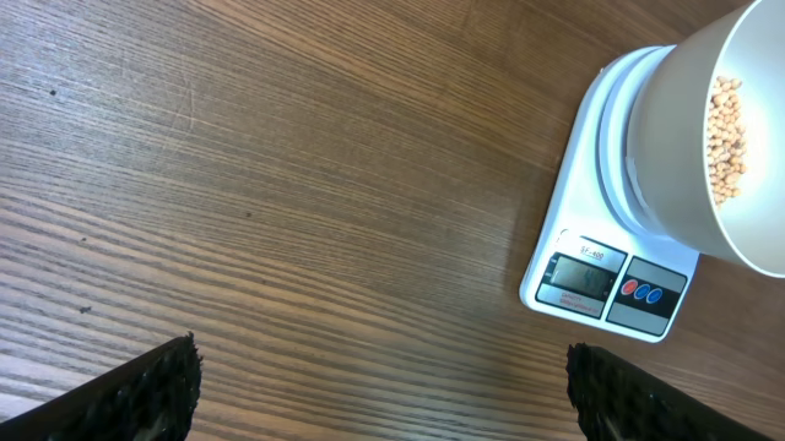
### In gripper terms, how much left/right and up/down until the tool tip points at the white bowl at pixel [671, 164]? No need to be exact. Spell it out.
Right by sixteen centimetres / up by zero centimetres.

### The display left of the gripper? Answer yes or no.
No.

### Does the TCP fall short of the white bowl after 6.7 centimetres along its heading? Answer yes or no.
Yes.

